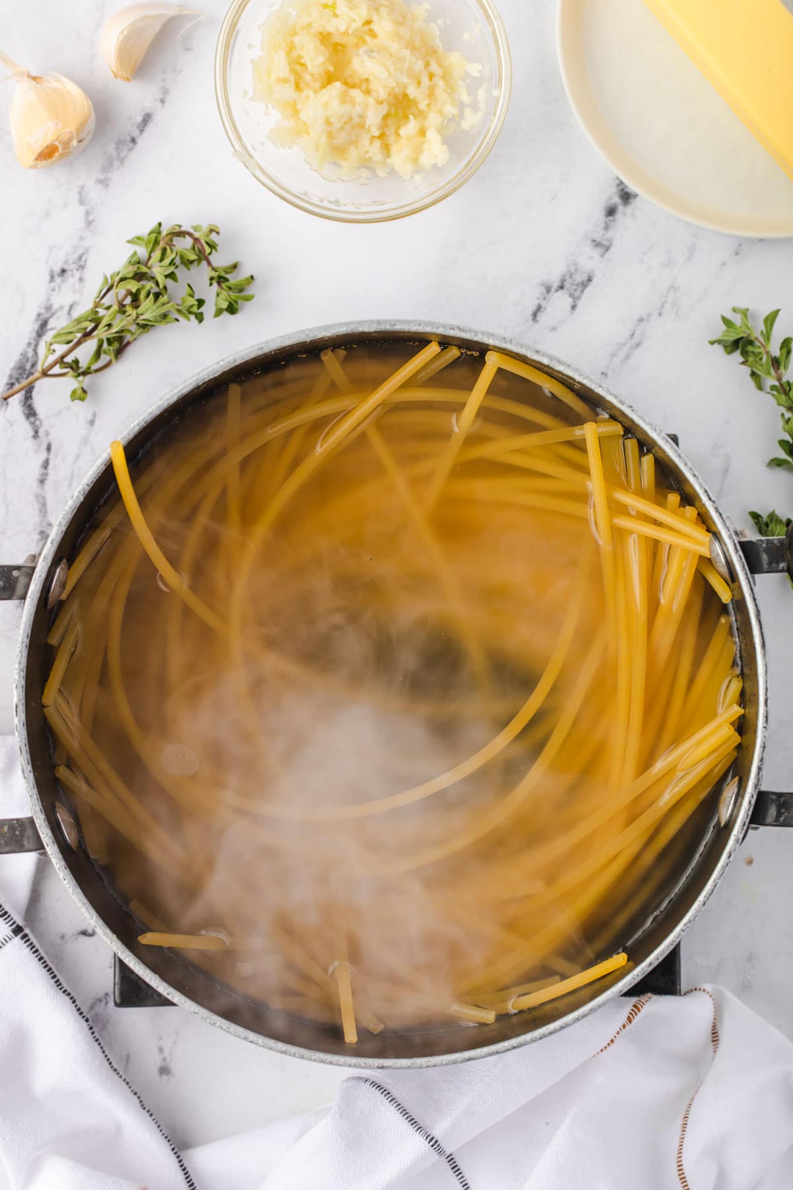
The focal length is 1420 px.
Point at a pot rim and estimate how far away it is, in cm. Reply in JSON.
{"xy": [306, 343], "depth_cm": 50.2}
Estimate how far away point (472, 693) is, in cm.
53.2
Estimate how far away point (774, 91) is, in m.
0.550
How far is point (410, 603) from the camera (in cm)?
53.0
